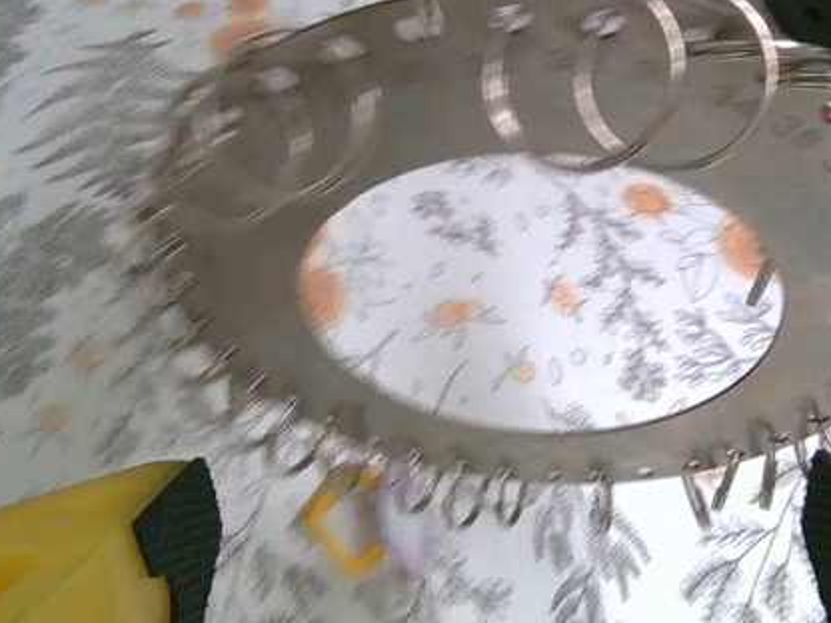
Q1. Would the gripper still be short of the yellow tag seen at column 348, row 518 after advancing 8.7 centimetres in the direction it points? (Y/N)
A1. Y.

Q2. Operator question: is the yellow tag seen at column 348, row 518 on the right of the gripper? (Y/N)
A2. N.

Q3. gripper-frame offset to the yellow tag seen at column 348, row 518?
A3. 5.3 centimetres left, 14.3 centimetres down, 12.6 centimetres forward.

